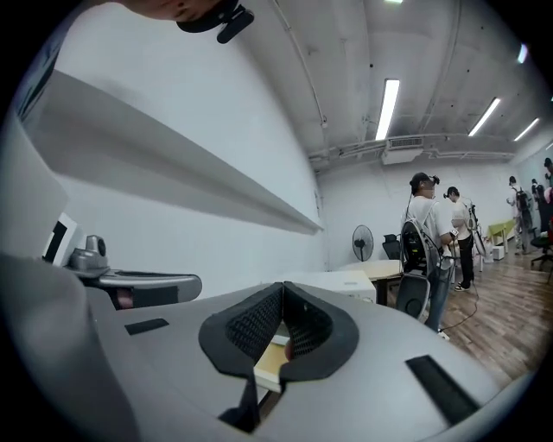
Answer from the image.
Next, the distance between the oven at (333,283) and point (289,139).
[a] 155.0 centimetres
[b] 94.4 centimetres
Answer: [a]
How much more distant than the oven at (333,283) is point (397,241)?
[a] 106.3 centimetres
[b] 171.6 centimetres
[c] 277.2 centimetres
[d] 447.6 centimetres
Answer: [b]
depth of point (284,186) relative to point (263,195), how much more
[a] 31.2 centimetres
[b] 51.1 centimetres
[c] 19.1 centimetres
Answer: [c]
